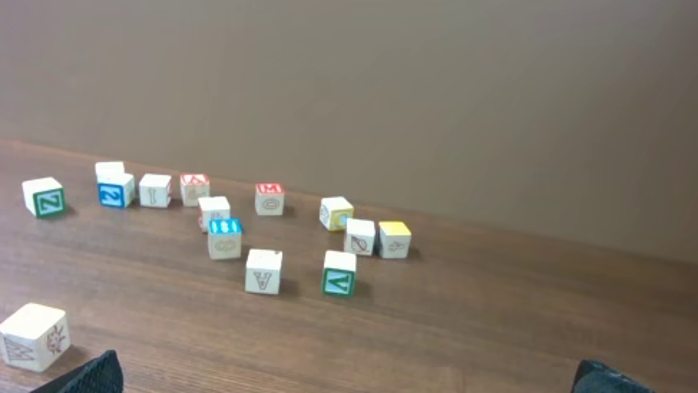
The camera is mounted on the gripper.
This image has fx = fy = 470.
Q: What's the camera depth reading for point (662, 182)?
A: Approx. 0.585 m.
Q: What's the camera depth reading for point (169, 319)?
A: Approx. 0.379 m.
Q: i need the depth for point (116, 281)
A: Approx. 0.414 m.
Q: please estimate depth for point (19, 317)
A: Approx. 0.315 m.
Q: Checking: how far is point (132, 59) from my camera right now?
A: Approx. 0.613 m.
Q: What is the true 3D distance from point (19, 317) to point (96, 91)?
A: Approx. 0.412 m.
